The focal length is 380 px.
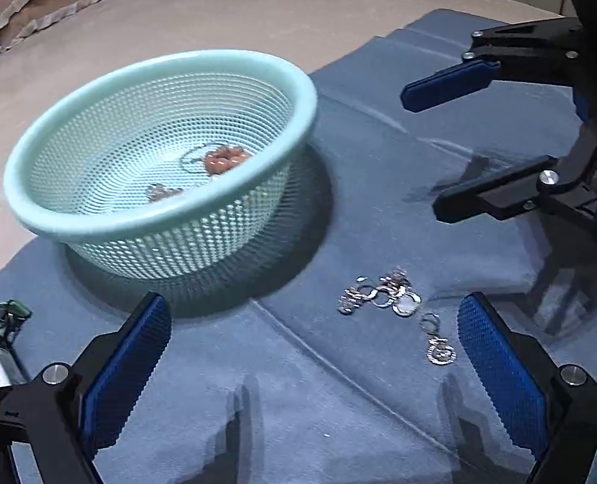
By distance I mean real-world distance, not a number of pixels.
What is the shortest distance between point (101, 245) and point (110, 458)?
112mm

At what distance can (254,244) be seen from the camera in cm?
23.6

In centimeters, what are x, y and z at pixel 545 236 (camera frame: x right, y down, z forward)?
(16.7, 0.2, 21.6)

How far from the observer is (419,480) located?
14.0 centimetres

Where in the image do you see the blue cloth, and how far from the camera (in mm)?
(289, 407), 171 mm

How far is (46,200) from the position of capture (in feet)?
0.664

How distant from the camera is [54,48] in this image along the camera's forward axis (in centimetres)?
63.0

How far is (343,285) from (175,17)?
643 millimetres

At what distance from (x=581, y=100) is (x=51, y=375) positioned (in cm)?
21.6

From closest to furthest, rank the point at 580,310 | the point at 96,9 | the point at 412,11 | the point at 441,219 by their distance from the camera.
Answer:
1. the point at 441,219
2. the point at 580,310
3. the point at 412,11
4. the point at 96,9

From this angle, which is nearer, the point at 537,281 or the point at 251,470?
the point at 251,470

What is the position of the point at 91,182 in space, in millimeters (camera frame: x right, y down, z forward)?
(-166, -43, 265)

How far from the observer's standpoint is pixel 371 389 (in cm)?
17.2

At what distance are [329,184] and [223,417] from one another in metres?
0.172

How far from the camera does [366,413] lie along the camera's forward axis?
165 mm

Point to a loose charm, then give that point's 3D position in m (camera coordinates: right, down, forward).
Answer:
[440,348], at (0.073, 0.058, 0.181)

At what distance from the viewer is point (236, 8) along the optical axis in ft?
1.903

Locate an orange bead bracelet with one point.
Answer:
[225, 160]

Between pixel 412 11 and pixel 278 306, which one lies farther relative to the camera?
pixel 412 11

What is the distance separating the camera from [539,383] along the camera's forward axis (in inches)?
2.70

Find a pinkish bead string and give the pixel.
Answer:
(164, 193)
